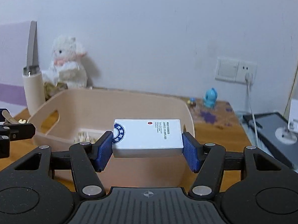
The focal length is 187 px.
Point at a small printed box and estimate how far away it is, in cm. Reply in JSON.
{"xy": [147, 137], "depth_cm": 12.8}
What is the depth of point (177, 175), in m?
0.28
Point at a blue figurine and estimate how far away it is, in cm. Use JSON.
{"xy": [210, 97], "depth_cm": 64.9}
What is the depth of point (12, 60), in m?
0.67
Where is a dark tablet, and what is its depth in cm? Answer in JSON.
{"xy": [281, 137], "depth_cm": 53.5}
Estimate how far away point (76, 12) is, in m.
0.66
